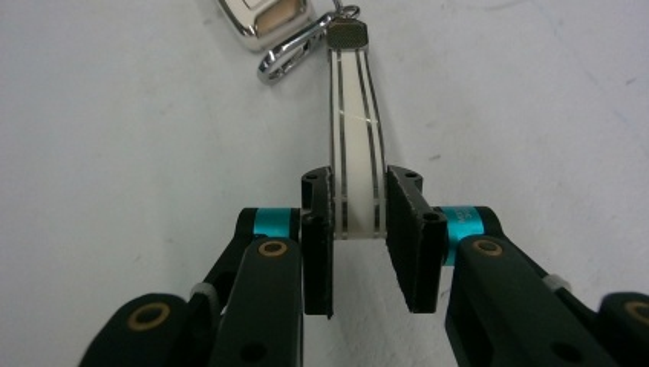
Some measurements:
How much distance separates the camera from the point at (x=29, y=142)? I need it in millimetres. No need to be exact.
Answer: The camera depth at the point at (x=29, y=142) is 157 millimetres.
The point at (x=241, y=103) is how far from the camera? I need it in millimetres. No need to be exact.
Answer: Along the camera's viewing axis, the point at (x=241, y=103) is 152 millimetres out.
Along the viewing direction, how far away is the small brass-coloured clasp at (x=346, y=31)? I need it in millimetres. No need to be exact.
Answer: The distance between the lens and the small brass-coloured clasp at (x=346, y=31) is 120 millimetres.
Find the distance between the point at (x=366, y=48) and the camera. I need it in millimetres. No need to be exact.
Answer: Measured from the camera, the point at (x=366, y=48) is 120 millimetres away.
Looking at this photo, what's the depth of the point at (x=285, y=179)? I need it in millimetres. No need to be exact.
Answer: The point at (x=285, y=179) has a depth from the camera of 139 millimetres.
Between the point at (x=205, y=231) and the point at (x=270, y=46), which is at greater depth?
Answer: Out of the point at (x=205, y=231) and the point at (x=270, y=46), the one further from the camera is the point at (x=270, y=46).
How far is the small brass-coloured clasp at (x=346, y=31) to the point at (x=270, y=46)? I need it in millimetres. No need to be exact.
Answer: From the small brass-coloured clasp at (x=346, y=31) to the point at (x=270, y=46) it is 54 millimetres.
